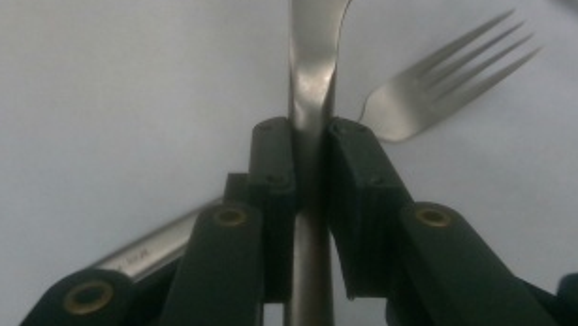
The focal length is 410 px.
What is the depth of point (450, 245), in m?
0.060
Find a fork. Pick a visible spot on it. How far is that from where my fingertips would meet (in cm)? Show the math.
Where the fingertips would meet: pixel (305, 147), depth ~ 11.2 cm
Fork: pixel (424, 95), depth ~ 16.0 cm
Forward = object depth - fingertip depth = 16.0 - 11.2 = 4.8 cm
Right of the fingertips ~ 5.1 cm
Down from the fingertips ~ -1.7 cm
Total distance = sqrt(forward**2 + right**2 + down**2) = sqrt(4.8**2 + 5.1**2 + (-1.7)**2) = 7.2 cm
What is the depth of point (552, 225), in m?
0.149
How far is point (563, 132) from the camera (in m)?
0.155
